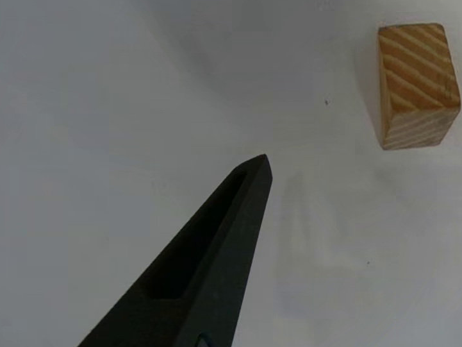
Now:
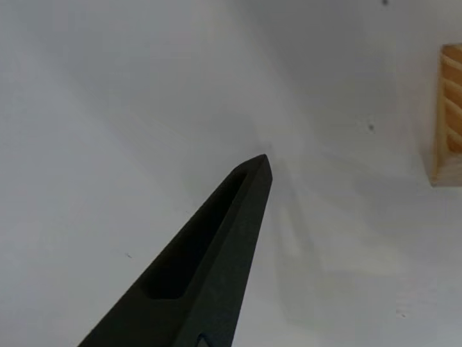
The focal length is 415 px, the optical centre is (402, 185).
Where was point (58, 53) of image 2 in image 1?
[41, 59]
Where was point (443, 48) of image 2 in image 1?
[379, 30]
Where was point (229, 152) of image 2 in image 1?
[204, 136]
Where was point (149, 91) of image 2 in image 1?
[128, 87]
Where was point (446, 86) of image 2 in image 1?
[385, 60]
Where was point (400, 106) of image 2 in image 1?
[350, 83]
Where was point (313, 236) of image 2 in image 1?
[285, 206]
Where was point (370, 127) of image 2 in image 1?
[326, 103]
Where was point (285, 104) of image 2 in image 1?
[251, 88]
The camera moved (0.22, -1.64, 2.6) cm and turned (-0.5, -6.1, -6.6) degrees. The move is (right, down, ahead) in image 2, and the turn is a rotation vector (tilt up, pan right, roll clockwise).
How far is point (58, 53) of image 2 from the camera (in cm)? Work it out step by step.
In image 1: (41, 59)
Lens distortion: too large to triangulate
Estimated depth ~ 11.7 cm
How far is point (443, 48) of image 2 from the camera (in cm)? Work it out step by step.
In image 1: (379, 30)
Lens distortion: small
With the camera's turn undone = (379, 30) rotated by (0.5, 6.1, 6.6) degrees = (441, 26)
Disparity in y = 26 - 48 = -22 px
Pixels from centre = 26 - 185 = -159 px
Depth = (focal length * move down - pixels from centre * move ahead) / disparity = (415 * (-1.64) - (-159) * 2.6) / (-22) = (-680.6 - (-413.4)) / (-22) = -267.2 / (-22) = 12.1 cm
